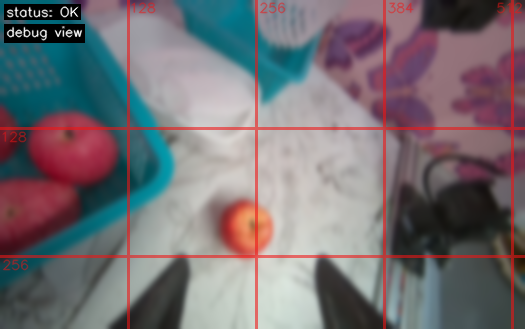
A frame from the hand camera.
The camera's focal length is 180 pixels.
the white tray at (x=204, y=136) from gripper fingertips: 0.191 m
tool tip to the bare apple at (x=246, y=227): 0.131 m
